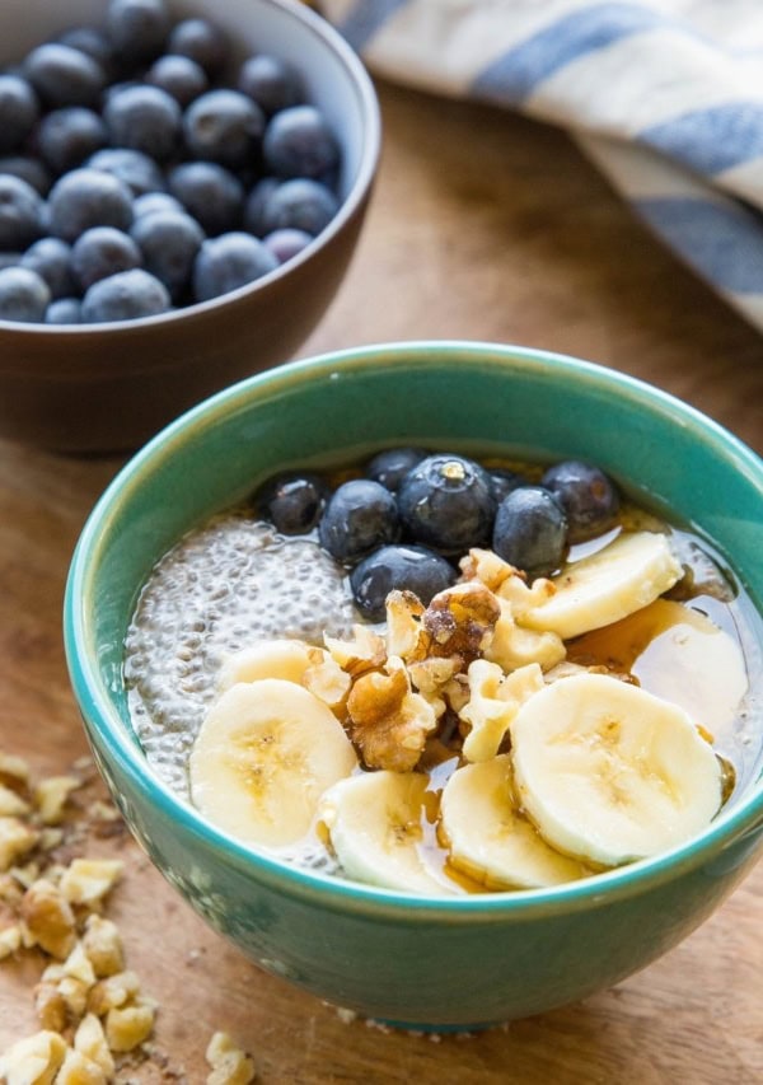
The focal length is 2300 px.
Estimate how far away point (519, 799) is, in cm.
33.6
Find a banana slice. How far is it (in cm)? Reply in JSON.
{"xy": [612, 771], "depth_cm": 34.0}
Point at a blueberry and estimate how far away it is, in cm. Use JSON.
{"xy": [398, 576], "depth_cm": 36.9}
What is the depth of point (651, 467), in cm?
38.5
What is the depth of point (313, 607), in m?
0.372
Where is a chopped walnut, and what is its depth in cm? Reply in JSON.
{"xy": [389, 719], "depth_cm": 34.2}
